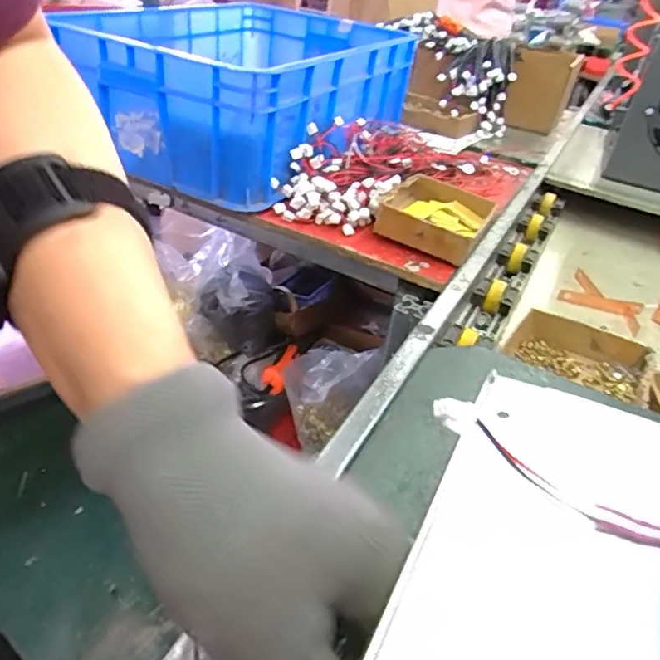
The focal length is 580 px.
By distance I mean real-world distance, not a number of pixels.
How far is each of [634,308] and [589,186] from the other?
34.9 cm

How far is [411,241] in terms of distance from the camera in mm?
765

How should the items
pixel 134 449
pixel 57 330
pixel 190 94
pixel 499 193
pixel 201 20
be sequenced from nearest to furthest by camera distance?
pixel 134 449 → pixel 57 330 → pixel 190 94 → pixel 499 193 → pixel 201 20

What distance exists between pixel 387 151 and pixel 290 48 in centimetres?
44.7

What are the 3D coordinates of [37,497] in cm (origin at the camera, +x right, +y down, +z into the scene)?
(-65.2, 37.2, 129.6)

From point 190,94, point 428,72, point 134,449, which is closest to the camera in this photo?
point 134,449

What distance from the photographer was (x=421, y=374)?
0.547 meters

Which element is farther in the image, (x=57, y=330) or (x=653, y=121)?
(x=653, y=121)

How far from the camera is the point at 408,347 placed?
584 millimetres

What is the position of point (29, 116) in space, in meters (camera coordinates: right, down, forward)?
(-0.124, -0.088, 0.231)

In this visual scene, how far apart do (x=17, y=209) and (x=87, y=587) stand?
1.128 metres

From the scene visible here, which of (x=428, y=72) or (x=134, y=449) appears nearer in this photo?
(x=134, y=449)

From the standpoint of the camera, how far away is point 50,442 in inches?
53.74

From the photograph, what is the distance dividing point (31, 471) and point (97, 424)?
51.90 inches

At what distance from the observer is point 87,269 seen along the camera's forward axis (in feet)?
0.655

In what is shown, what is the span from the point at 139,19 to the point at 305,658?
117.3 centimetres

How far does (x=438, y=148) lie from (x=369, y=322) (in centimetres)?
38.6

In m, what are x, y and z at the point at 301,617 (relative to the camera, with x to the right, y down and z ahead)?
(-0.008, 0.078, 0.162)

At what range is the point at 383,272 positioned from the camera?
30.19 inches

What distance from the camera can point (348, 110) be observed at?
3.351ft

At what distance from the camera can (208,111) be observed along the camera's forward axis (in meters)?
0.750

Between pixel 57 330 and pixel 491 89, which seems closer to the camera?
pixel 57 330

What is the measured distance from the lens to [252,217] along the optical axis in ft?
2.679
